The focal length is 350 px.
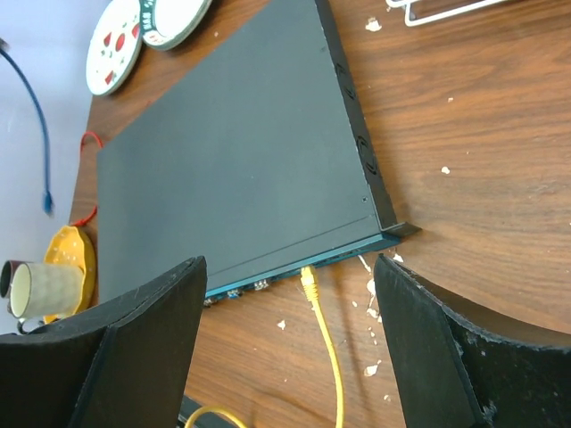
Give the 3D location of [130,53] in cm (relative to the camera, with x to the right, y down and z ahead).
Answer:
(-29.6, -30.5, 63.5)

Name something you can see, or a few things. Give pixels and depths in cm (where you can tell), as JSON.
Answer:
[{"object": "yellow cable", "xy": [332, 358]}, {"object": "yellow plug", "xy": [308, 278], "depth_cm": 31.5}]

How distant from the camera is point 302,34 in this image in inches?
13.49

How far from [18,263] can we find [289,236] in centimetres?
57.4

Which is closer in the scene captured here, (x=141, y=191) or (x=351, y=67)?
(x=351, y=67)

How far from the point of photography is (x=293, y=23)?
350 millimetres

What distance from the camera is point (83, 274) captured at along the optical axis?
61.5 cm

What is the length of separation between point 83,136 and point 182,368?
0.756 meters

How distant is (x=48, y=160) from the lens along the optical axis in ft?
2.321

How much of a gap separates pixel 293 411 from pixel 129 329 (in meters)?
0.312

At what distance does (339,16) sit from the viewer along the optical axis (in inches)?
14.67

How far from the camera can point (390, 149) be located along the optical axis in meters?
0.319

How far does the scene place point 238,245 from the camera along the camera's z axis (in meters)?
0.355

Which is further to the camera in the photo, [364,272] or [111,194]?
[111,194]

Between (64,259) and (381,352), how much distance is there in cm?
65.1

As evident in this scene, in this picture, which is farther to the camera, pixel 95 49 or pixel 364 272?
pixel 95 49

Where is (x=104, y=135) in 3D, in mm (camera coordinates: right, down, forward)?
(-365, -164, 676)

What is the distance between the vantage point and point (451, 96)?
0.959 ft
